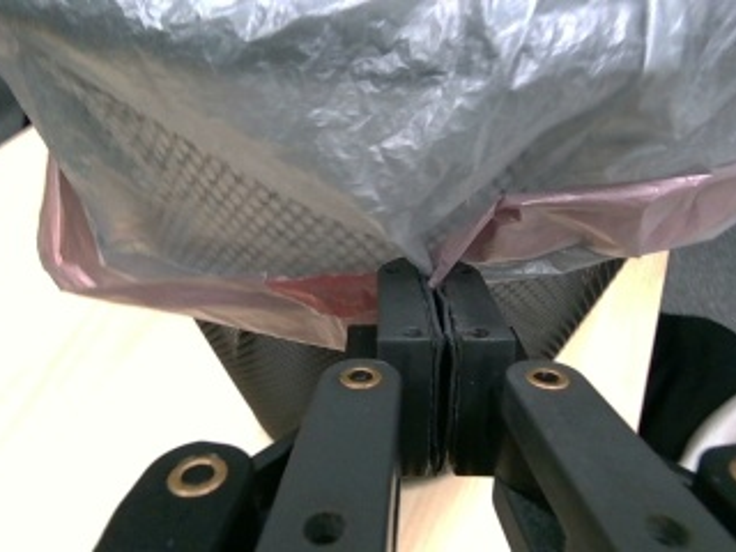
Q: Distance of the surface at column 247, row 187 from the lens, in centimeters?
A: 10.5 centimeters.
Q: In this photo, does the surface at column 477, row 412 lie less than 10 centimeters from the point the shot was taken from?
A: Yes.
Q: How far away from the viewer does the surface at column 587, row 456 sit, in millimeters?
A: 57 millimeters.
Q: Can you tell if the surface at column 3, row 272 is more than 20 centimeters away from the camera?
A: Yes.
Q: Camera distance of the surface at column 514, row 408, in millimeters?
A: 70 millimeters.
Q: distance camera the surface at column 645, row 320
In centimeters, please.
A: 36.0 centimeters.
